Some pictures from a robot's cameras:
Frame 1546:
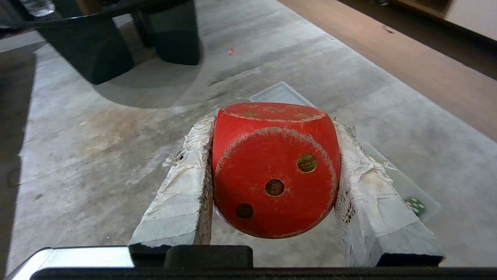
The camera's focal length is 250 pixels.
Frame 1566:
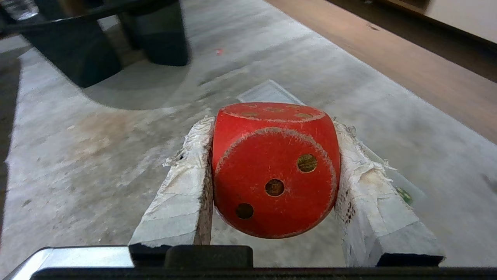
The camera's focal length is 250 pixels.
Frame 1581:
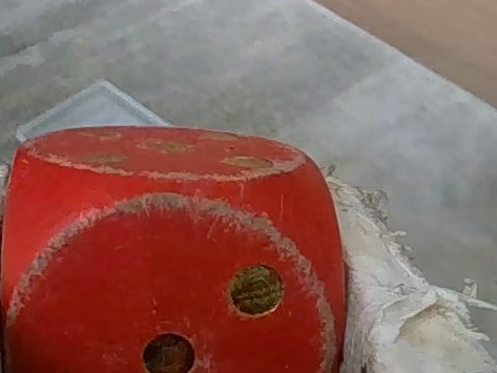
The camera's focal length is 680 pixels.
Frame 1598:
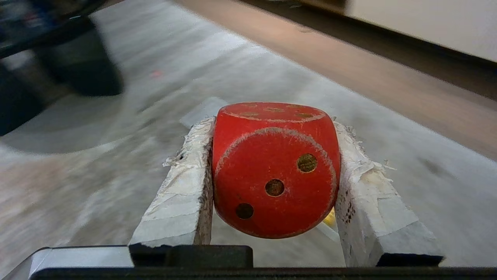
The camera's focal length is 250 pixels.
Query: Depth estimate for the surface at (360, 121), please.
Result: Close to 37.6 inches.
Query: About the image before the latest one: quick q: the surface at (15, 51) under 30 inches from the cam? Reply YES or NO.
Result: NO
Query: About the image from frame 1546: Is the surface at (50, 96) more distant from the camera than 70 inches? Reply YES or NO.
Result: NO
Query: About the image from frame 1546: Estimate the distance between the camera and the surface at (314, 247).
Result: The depth is 26.8 inches.
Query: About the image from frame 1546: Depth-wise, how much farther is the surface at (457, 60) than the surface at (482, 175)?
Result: Around 14.2 inches, I think.
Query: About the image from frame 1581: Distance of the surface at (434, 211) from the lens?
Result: 38.8 inches or so.
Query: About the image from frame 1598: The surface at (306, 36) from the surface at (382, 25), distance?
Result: Estimated: 14.9 inches.
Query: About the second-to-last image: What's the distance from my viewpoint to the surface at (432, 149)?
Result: Close to 42.1 inches.
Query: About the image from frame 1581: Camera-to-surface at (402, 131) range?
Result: Somewhere near 42.9 inches.
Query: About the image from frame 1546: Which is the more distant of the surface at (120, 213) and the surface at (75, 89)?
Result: The surface at (75, 89) is further.
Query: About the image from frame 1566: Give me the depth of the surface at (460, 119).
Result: Roughly 36.1 inches.
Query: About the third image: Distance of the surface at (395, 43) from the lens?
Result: I'd estimate 49.2 inches.
